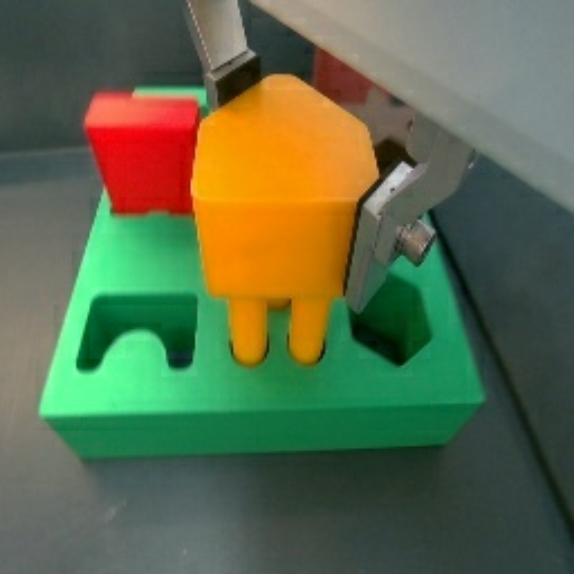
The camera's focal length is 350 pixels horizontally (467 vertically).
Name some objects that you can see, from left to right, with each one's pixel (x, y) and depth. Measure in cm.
- red plastic block: [144, 149], 20.7 cm
- green plastic base: [144, 364], 18.5 cm

